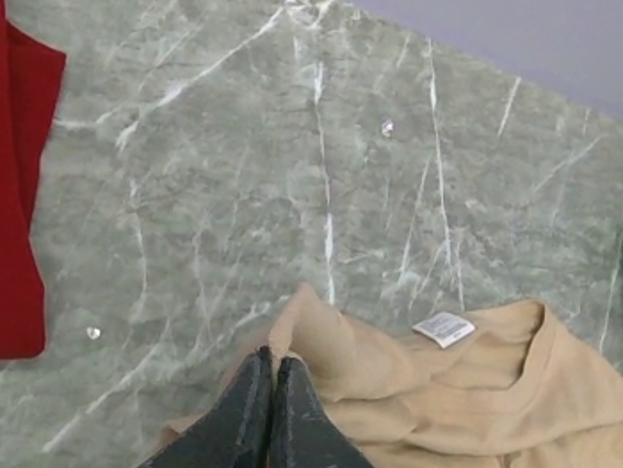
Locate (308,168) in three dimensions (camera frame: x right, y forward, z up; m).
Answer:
(-0.002, 0.469, 0.043)

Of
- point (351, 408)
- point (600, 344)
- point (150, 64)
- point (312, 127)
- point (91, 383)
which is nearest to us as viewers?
point (351, 408)

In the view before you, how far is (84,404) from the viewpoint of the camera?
14.35 inches

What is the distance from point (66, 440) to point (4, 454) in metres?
0.031

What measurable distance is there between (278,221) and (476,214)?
0.543 ft

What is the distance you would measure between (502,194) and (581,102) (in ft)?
0.468

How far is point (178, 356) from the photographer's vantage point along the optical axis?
395 millimetres

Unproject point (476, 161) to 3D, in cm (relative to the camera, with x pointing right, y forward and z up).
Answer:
(12.6, 54.2, 5.5)

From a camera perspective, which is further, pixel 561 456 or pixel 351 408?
pixel 561 456

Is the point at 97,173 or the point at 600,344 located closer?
the point at 97,173

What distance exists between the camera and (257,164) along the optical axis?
452 mm

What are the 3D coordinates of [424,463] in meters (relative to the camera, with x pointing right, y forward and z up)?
(0.059, 0.355, -0.120)

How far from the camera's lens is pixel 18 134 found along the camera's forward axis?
14.29 inches

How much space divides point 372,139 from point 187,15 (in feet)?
0.491

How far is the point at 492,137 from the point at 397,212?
11.9 centimetres

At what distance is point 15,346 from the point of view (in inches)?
12.46

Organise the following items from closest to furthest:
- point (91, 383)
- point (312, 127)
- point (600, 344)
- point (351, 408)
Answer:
point (351, 408) → point (91, 383) → point (312, 127) → point (600, 344)

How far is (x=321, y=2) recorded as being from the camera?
0.512 meters

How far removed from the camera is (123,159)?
41.2 centimetres

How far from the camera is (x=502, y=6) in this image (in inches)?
20.54

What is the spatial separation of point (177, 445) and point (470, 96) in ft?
1.657

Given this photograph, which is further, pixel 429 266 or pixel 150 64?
pixel 429 266

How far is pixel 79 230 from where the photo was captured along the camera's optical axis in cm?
38.8
